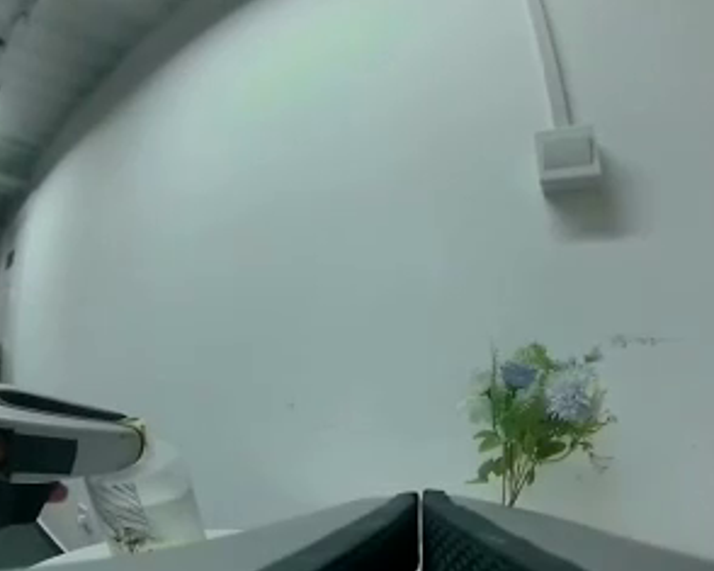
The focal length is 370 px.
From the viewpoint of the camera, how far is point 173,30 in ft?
4.373

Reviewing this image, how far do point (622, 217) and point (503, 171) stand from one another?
187 millimetres

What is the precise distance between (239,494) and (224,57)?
46.13 inches

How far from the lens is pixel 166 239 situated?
986 mm

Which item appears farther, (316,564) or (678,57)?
(678,57)

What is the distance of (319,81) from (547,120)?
50.4 centimetres

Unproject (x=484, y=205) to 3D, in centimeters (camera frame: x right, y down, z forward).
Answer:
(18.7, -12.2, 52.1)

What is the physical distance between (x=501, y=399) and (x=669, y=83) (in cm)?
52.6

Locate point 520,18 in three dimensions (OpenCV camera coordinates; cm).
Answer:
(27.0, -48.4, 53.5)

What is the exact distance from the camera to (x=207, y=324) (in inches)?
32.42

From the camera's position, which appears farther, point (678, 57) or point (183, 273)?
point (183, 273)

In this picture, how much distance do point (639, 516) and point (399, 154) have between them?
2.174ft

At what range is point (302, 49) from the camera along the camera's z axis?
82.5 centimetres

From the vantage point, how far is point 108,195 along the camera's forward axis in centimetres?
131.4

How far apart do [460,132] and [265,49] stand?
0.662 m

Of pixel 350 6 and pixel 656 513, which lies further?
pixel 350 6

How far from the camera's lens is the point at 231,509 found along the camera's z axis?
2.337ft

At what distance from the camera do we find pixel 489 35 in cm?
56.3

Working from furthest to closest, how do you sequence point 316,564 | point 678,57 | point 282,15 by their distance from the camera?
point 282,15
point 678,57
point 316,564

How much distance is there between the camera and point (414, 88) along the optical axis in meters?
0.627

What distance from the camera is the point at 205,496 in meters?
0.765

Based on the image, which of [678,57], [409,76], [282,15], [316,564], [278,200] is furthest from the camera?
[282,15]

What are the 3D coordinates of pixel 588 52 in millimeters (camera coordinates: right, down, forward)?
(352, -385, 462)
